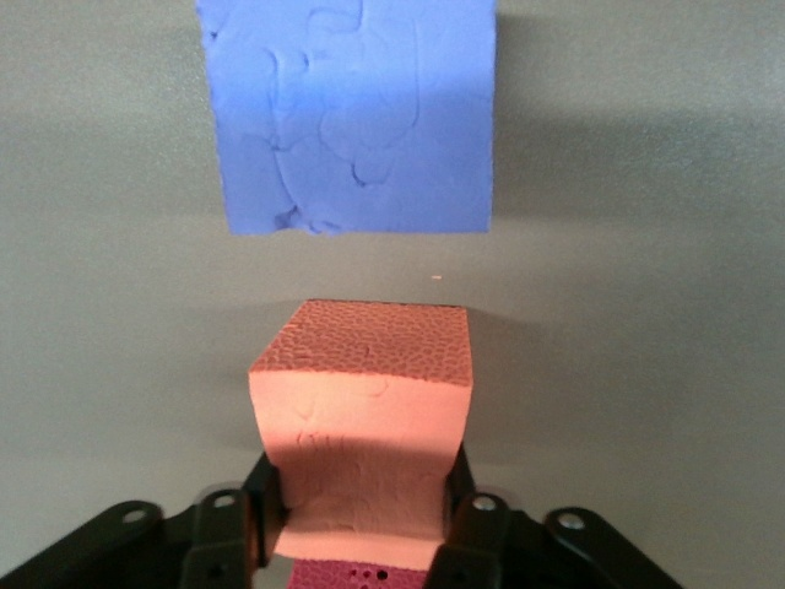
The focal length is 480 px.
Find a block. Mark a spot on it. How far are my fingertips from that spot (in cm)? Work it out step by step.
Where the fingertips would meet: at (366, 479), depth ≈ 16.4 cm
Block: at (352, 104), depth ≈ 10.1 cm
Forward = object depth − fingertip depth = 10.1 − 16.4 = -6.3 cm
Right of the fingertips ≈ 0.1 cm
Down from the fingertips ≈ -10.4 cm
Straight-line distance = √(forward² + right² + down²) = √((-6.3)² + 0.1² + (-10.4)²) = 12.2 cm
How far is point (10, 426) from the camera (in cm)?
21.2
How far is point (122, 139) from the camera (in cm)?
16.5
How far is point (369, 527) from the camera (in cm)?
13.7
